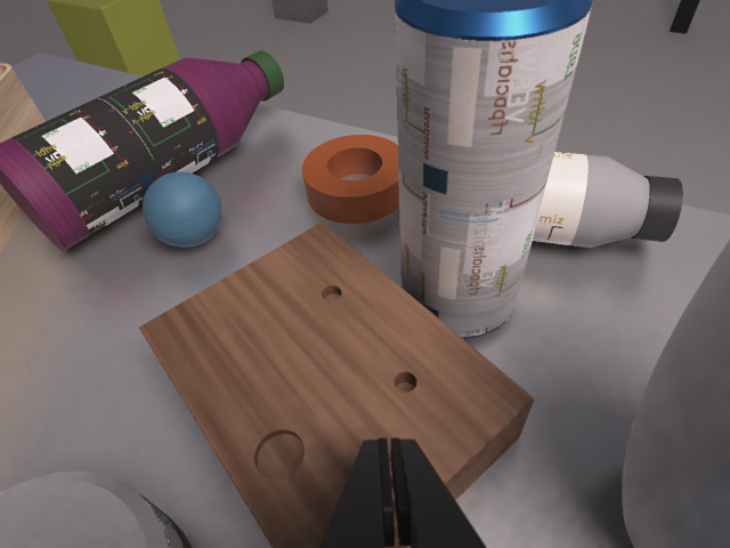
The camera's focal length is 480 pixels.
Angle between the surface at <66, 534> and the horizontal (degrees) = 0
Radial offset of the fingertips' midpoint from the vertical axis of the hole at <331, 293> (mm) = 75
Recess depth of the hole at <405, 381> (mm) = 8
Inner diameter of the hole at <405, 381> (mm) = 8
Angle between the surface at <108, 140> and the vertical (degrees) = 43
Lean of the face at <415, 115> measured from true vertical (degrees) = 0
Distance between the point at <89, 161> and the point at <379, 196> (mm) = 150
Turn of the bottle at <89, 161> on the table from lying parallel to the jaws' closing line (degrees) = 49
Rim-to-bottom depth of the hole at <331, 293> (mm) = 5
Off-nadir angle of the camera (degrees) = 42
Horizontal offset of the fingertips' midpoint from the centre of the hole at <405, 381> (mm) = 32
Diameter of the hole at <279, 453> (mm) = 16
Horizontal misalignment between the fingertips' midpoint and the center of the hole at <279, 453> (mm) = 36
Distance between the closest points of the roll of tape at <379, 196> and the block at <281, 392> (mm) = 33
